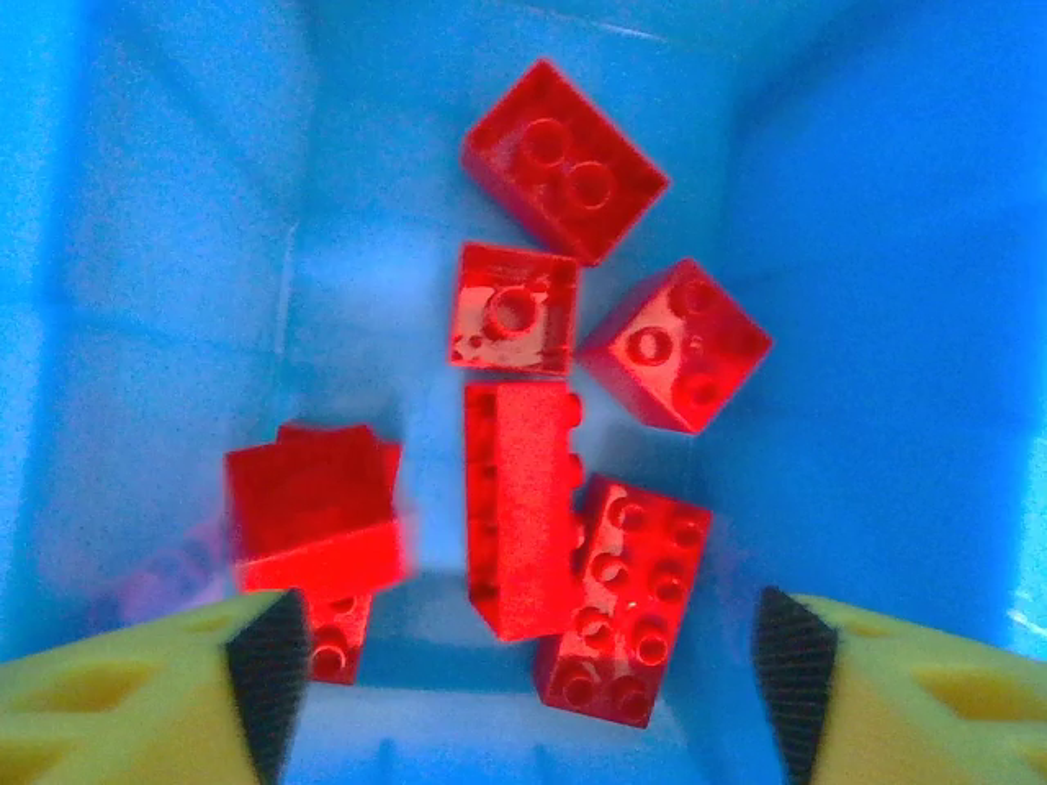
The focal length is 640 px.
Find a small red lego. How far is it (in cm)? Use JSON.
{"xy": [550, 159], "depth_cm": 17.0}
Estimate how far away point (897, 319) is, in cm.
12.2
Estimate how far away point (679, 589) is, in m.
0.177
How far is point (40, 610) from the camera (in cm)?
8.1
